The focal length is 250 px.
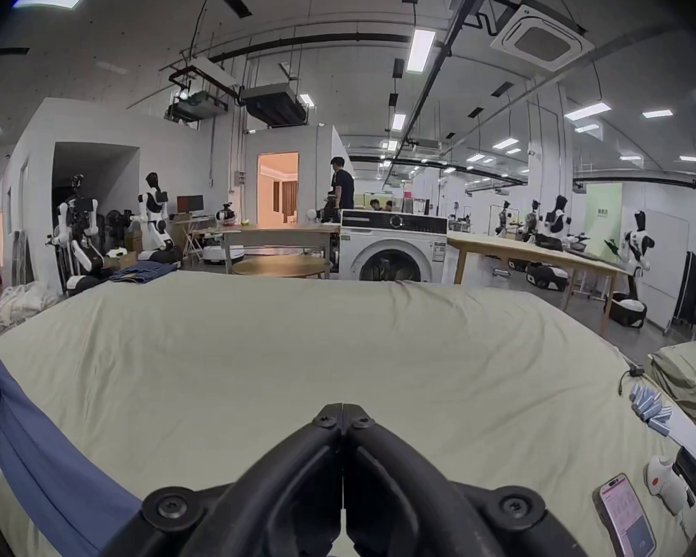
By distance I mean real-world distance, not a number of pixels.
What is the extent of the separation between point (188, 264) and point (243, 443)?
4.259 meters

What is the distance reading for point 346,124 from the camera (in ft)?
24.681

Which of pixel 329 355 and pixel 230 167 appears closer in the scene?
pixel 329 355

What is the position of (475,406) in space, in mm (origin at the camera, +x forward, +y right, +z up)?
(310, 197, -190)

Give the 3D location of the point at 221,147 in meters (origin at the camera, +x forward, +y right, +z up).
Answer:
(5.120, -3.117, 3.326)

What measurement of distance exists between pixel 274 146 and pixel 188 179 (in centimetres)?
236.8

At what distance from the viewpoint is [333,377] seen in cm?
38.3

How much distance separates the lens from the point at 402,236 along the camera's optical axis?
1289mm

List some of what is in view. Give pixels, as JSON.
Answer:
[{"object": "shirt", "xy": [43, 450]}, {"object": "phone", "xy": [626, 524]}]

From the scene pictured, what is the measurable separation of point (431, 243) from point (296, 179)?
18.403ft

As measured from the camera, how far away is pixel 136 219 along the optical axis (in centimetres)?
272.8

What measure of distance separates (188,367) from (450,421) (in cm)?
44.3

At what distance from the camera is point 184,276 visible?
93.5cm

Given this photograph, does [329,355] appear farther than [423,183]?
No

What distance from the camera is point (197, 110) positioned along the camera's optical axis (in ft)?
13.510

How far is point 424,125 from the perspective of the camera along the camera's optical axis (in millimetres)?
7505

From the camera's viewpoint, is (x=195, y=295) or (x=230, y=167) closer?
(x=195, y=295)

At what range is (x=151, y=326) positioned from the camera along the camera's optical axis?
1.579 ft
